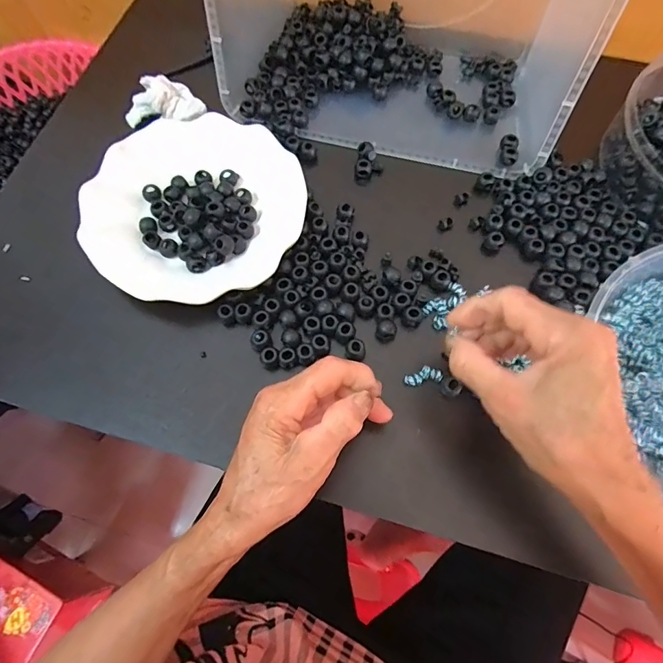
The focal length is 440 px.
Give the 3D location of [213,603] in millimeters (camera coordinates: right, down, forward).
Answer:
(-105, 244, 390)

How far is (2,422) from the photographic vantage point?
974mm

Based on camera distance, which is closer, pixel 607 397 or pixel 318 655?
pixel 607 397

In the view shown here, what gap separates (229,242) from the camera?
0.347 meters

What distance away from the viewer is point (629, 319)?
33.4 centimetres

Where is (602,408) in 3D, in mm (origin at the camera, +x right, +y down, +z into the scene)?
(132, 38, 212)

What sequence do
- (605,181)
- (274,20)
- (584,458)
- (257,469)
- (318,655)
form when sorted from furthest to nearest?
1. (274,20)
2. (605,181)
3. (318,655)
4. (257,469)
5. (584,458)

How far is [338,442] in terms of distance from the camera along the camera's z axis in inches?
9.82

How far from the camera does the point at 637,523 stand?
0.658 feet

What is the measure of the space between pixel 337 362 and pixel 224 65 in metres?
0.288

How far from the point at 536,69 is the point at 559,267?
21.6 cm

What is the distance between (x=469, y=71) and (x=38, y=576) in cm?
95.2

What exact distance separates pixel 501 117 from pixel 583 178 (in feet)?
0.323

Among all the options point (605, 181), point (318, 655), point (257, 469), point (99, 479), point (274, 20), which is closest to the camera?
point (257, 469)

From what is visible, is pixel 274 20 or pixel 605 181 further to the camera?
pixel 274 20

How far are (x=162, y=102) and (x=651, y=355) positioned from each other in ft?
1.486

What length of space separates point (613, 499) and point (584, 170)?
29.8cm

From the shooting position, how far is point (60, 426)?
1.038 m

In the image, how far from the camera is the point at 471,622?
0.437m

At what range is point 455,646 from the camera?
42.8 centimetres

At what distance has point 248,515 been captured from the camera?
245 millimetres

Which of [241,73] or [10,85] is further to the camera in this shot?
[10,85]

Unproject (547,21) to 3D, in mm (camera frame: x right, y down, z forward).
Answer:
(199, -285, 401)
